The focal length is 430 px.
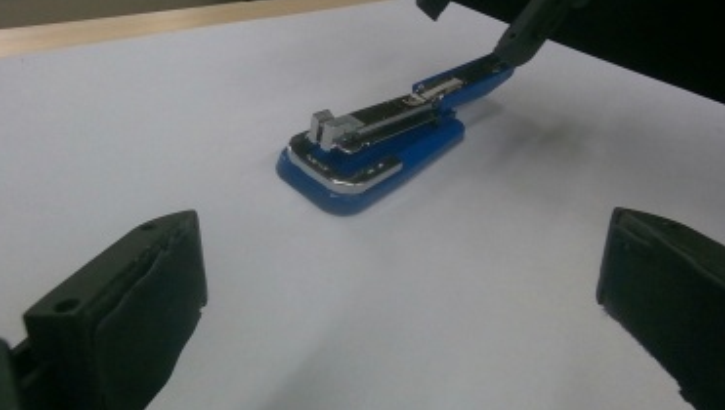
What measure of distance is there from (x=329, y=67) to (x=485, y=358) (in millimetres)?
265

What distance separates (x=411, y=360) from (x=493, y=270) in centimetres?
7.0

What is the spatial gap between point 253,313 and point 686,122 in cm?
43.9

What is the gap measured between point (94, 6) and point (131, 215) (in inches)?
64.44

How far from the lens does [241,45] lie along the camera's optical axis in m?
0.35

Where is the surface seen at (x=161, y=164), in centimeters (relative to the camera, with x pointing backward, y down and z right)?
(-22.3, -2.1, -10.7)

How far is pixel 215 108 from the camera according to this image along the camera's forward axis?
0.895ft

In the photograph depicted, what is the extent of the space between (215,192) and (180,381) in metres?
0.10

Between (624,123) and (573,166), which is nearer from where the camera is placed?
(573,166)

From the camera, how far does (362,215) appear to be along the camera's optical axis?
0.730 feet

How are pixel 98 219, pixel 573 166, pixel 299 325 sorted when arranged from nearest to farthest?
1. pixel 299 325
2. pixel 98 219
3. pixel 573 166

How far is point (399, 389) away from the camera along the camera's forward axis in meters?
0.16

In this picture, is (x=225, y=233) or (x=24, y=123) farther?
(x=24, y=123)

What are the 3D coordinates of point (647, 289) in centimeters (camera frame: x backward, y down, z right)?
(-8.2, 1.6, 5.5)

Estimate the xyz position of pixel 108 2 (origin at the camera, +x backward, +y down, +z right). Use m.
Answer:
(-1.454, -0.708, -0.890)

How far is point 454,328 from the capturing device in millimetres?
180

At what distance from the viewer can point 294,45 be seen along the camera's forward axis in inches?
14.63

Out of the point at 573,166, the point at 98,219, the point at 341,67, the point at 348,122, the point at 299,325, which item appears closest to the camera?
the point at 299,325

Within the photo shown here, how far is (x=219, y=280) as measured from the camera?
17.6cm

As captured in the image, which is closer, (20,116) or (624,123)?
(20,116)

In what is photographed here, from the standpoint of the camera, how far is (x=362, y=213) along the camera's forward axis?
8.80 inches

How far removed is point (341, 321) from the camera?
17.3 cm

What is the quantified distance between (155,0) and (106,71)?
157.0 cm
